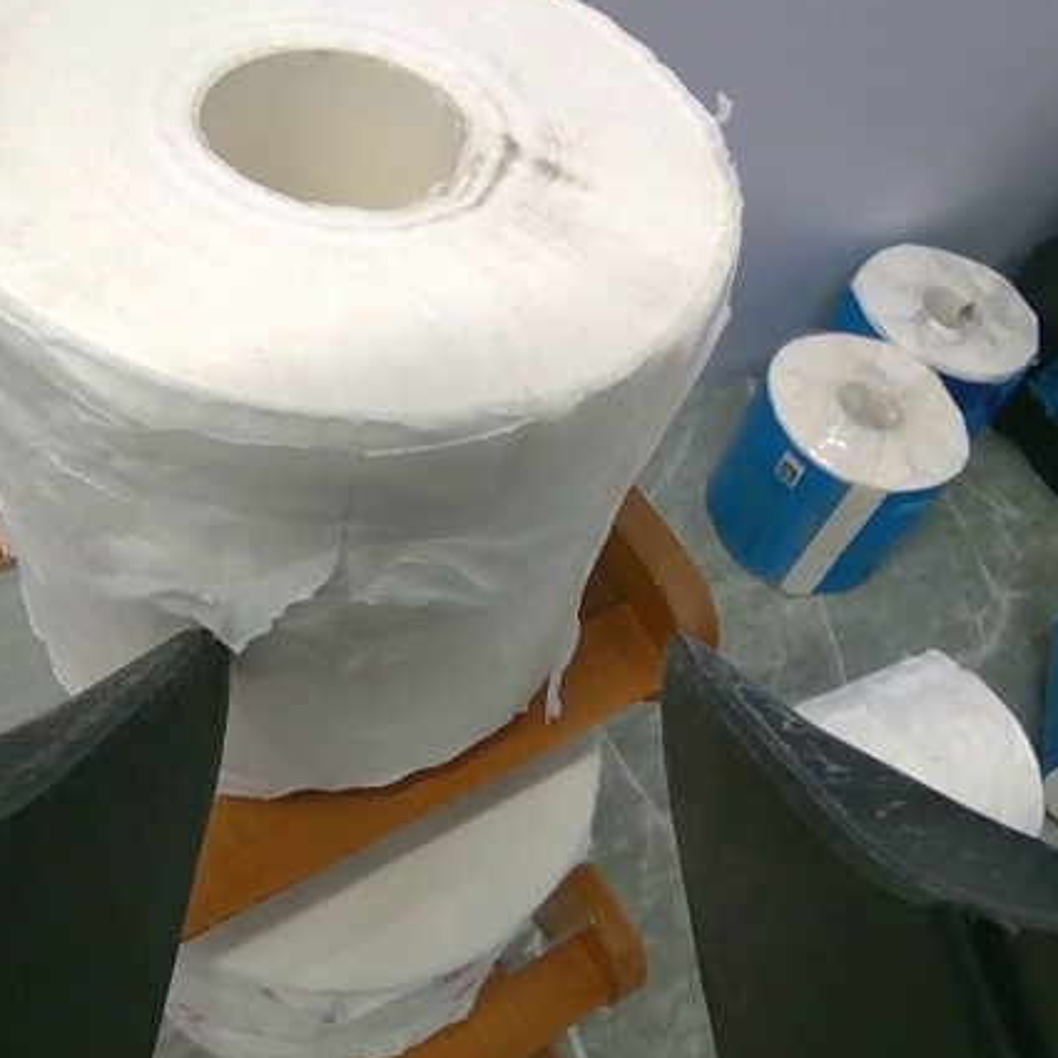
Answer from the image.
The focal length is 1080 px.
Out of the printed roll at <850, 449> and the plain white roll at <155, 165>, which is closer in? plain white roll
Could you tell me the width of the printed roll at <850, 449> in cm? 14.4
If I drew a straight line from the printed roll at <850, 449> to the plain white roll at <155, 165>, how long would it be in cm? 46.7
